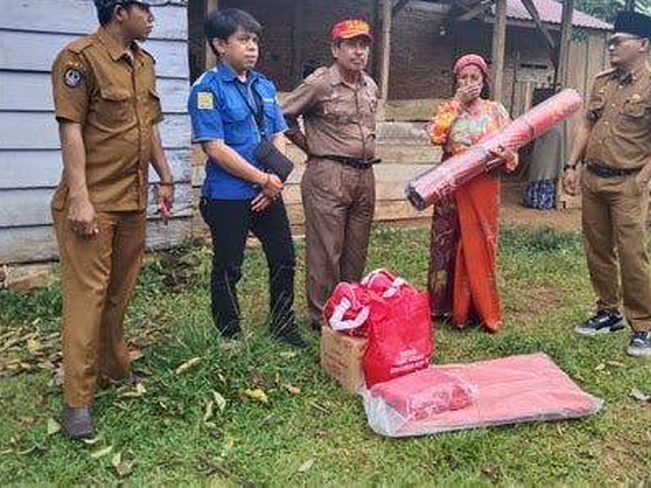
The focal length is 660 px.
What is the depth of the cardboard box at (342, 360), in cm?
306.1
